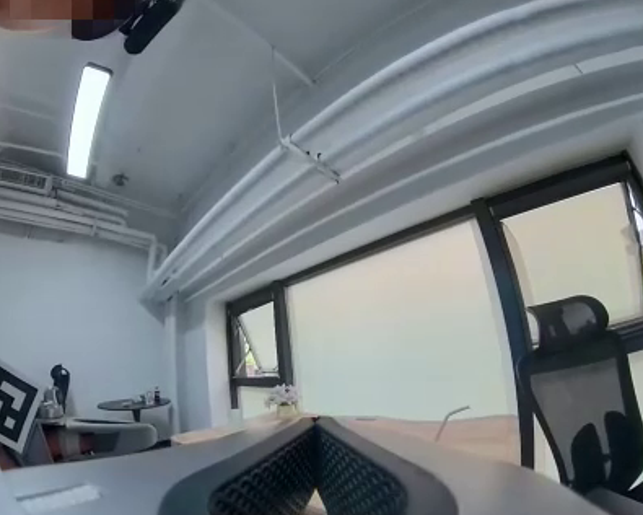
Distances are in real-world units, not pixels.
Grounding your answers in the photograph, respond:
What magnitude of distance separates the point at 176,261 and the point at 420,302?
6.691ft

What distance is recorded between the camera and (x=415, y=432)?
77.3 centimetres

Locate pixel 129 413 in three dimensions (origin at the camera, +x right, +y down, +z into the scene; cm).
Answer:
(-223.8, 169.7, 201.9)

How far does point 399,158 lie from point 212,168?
2.313m

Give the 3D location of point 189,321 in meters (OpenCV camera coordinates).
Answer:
(-1.650, 0.761, 2.758)

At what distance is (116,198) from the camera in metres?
2.673

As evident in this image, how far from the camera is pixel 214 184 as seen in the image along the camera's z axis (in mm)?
2659

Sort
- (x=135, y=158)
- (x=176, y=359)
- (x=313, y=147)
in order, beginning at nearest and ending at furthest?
1. (x=313, y=147)
2. (x=135, y=158)
3. (x=176, y=359)

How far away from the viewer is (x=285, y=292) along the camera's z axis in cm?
219.4

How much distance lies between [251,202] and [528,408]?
194.6cm

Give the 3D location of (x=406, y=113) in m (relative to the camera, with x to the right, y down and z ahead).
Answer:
(0.363, -0.637, 0.993)

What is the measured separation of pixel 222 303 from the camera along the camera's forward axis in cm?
270.3

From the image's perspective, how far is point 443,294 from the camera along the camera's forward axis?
1.345 meters

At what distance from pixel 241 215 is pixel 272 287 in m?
0.826

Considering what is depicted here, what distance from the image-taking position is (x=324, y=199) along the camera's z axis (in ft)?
5.150

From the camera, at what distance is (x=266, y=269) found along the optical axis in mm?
1931

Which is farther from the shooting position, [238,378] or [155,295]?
[155,295]

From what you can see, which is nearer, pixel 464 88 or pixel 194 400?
pixel 464 88

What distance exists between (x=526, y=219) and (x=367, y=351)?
127.4cm

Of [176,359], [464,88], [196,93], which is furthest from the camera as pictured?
[176,359]

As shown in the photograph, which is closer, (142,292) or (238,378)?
(238,378)

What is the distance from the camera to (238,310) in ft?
8.497

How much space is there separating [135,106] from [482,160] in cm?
274.7
